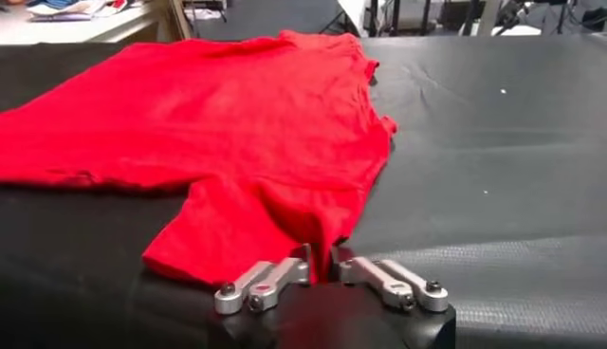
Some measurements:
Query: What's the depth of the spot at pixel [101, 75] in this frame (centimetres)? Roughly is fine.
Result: roughly 47cm
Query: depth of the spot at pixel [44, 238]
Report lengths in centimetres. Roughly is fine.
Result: roughly 25cm
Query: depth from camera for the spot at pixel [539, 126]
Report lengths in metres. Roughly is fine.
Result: roughly 0.34m
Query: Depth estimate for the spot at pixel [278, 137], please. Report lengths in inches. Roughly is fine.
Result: roughly 13in
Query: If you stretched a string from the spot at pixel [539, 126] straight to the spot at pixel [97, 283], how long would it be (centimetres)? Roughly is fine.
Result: roughly 44cm
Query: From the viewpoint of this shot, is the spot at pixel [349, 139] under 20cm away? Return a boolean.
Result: false
